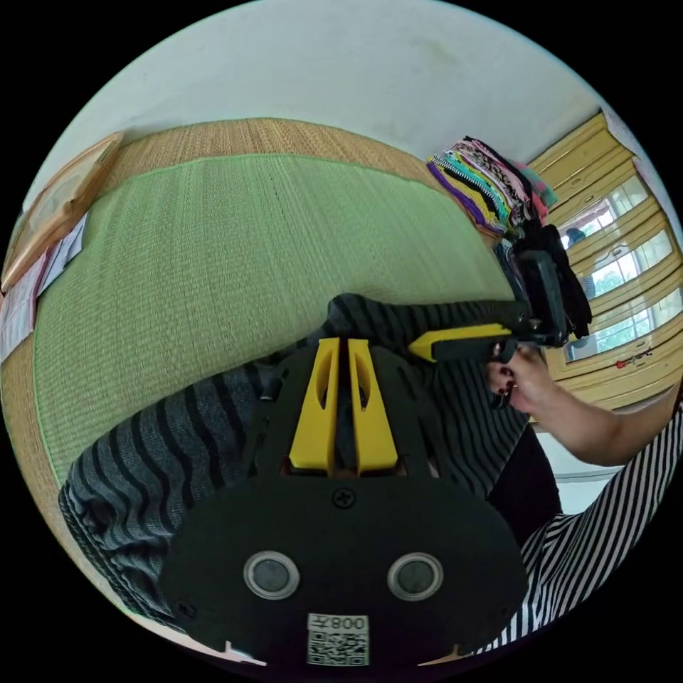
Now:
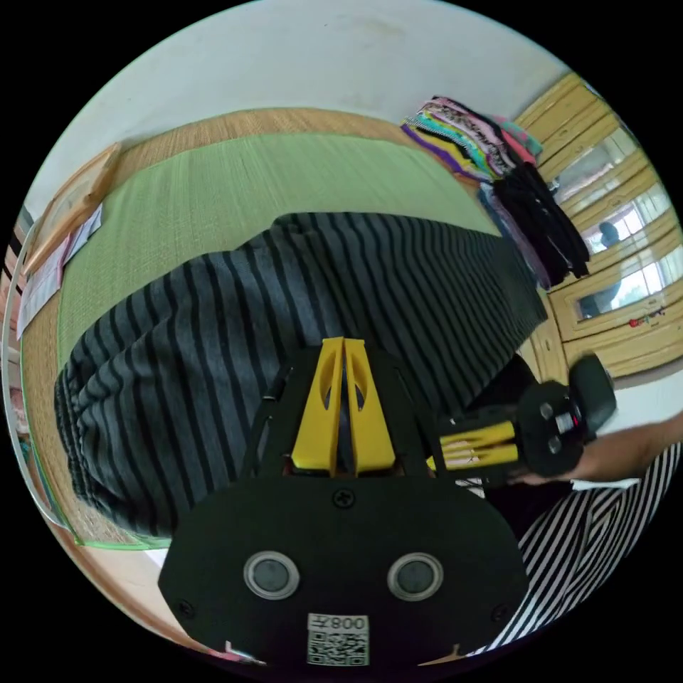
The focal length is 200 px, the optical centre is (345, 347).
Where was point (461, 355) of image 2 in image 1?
[489, 444]
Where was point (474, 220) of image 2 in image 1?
[492, 280]
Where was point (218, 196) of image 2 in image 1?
[246, 239]
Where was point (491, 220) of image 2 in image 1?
[506, 277]
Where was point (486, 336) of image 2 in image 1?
[507, 419]
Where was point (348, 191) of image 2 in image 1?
[395, 253]
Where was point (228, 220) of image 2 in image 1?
[262, 284]
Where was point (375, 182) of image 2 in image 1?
[417, 241]
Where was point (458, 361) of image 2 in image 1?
[487, 450]
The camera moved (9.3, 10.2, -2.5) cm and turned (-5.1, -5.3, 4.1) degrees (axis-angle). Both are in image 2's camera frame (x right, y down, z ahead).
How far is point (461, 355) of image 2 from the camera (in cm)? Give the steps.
Same point in image 1: (489, 444)
Lens distortion: too large to triangulate
Depth ≈ 25.9 cm
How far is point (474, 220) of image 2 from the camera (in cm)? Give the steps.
Same point in image 1: (492, 280)
Lens distortion: too large to triangulate
Depth ≈ 45.8 cm
